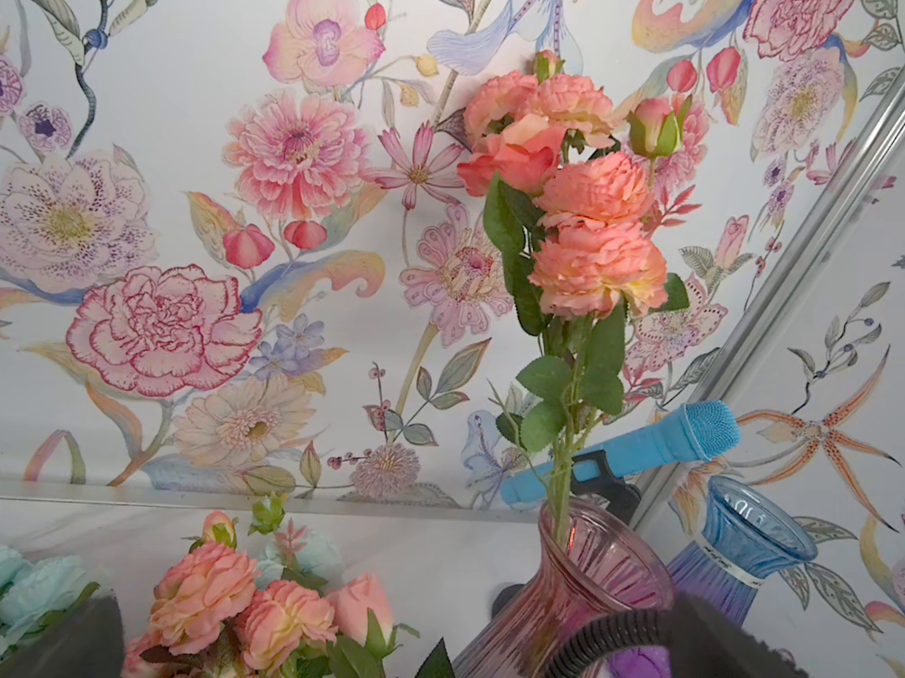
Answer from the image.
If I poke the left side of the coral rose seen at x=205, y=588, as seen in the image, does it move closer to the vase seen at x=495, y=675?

Yes

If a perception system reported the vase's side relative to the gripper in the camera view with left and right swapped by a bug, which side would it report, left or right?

Left

